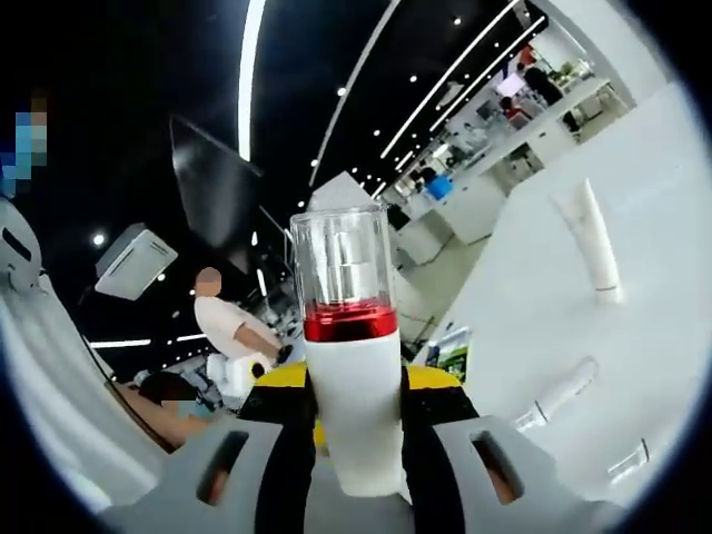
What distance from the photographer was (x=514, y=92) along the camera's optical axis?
2.938 metres

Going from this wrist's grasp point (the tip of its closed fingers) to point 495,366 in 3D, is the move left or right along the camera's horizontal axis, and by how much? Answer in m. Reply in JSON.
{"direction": "right", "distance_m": 0.208}

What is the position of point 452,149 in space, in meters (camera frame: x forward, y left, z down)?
(4.803, -2.235, -2.674)

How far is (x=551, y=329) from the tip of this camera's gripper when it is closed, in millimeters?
312

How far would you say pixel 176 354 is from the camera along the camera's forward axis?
3.720m

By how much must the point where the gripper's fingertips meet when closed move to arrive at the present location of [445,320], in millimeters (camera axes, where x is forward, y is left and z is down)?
(418, -207, 90)

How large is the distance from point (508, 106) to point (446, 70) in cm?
153.5

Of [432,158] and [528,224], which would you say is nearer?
[528,224]

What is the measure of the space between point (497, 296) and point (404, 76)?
426.8 cm

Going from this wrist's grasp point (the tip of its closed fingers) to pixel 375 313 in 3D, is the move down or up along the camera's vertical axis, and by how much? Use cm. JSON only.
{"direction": "up", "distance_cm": 3.6}

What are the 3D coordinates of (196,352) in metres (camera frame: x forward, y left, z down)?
(4.120, 3.642, 2.025)

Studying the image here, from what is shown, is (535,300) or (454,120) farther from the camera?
(454,120)

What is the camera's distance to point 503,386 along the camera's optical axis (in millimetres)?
256

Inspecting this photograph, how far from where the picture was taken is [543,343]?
0.251 m

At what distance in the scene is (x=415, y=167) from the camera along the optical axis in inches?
208.19

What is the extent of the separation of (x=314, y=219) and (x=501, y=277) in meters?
0.544

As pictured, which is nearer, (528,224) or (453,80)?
(528,224)

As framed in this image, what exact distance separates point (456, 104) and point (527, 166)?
2.862 metres

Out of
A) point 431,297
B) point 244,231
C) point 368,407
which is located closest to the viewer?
point 368,407

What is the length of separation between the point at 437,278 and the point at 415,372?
3099mm

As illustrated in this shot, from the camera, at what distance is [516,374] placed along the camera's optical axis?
25.3cm

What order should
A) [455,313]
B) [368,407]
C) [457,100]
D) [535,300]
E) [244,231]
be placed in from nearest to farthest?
[368,407] → [535,300] → [455,313] → [244,231] → [457,100]

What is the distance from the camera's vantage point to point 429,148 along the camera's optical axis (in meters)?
5.056

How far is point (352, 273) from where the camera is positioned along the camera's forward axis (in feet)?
0.283

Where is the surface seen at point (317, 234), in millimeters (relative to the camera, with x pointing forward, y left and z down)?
(87, 15, -11)

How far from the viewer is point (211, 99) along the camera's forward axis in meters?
1.452

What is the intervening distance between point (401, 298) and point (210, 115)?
8.457 feet
